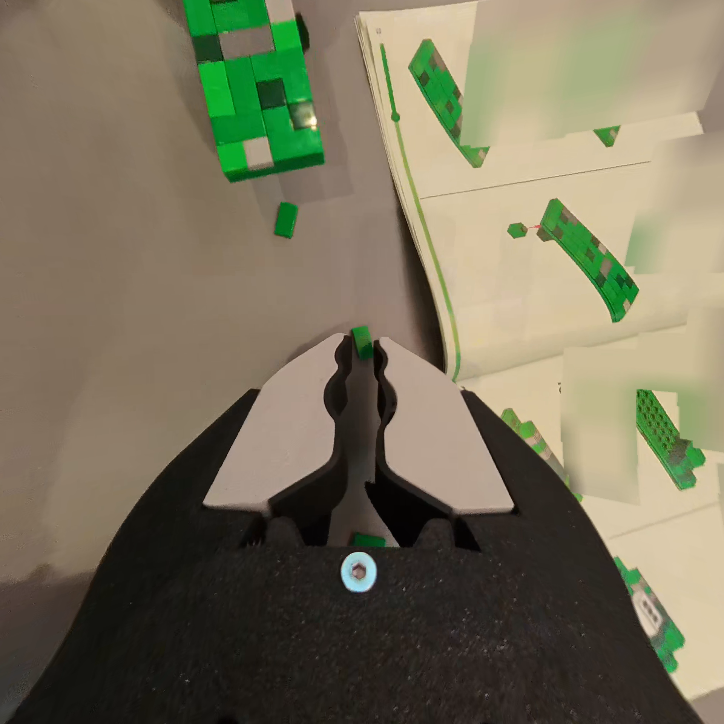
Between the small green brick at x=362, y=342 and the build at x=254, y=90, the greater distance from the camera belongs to the small green brick.
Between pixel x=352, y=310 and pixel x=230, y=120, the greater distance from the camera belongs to pixel x=352, y=310.
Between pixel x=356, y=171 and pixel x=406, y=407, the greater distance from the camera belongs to pixel x=356, y=171.
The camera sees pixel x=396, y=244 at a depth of 0.156m.
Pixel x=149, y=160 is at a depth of 0.144m.
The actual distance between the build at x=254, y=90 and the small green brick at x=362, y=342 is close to 0.100m.
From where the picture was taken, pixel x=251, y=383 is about 0.148m away.
